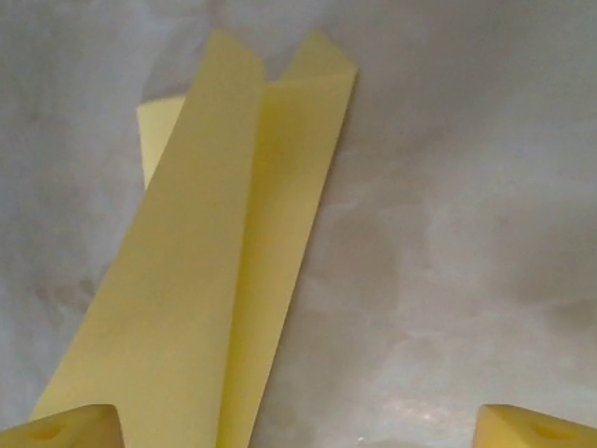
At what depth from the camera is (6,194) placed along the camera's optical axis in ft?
0.759

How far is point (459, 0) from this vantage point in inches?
4.35

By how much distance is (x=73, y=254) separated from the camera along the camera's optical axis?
0.691 ft

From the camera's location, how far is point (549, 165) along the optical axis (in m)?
0.107

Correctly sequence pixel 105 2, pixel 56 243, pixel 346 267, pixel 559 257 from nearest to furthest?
pixel 559 257
pixel 346 267
pixel 105 2
pixel 56 243

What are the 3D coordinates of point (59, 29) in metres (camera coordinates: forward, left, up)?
(0.187, 0.084, 0.068)

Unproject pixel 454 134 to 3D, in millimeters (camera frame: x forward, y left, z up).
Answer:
(117, -34, 19)

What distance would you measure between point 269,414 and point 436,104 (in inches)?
4.15

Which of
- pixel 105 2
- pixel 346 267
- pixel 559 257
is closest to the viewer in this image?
pixel 559 257

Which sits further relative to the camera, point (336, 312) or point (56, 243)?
point (56, 243)

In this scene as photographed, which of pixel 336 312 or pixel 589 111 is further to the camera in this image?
pixel 336 312

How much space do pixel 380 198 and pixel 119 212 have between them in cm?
10.1

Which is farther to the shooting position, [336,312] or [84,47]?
[84,47]

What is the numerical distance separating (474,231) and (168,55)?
0.102 meters

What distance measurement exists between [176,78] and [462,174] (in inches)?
3.53

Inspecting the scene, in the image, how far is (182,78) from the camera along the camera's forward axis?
0.158m

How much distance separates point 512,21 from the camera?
106 mm

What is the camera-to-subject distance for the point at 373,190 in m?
0.130

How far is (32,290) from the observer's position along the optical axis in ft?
0.770

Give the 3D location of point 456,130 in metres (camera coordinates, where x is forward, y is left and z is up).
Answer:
(0.116, -0.034, 0.020)

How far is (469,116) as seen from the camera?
0.374 feet

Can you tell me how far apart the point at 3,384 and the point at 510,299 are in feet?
0.850

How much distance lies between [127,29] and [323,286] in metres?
0.101
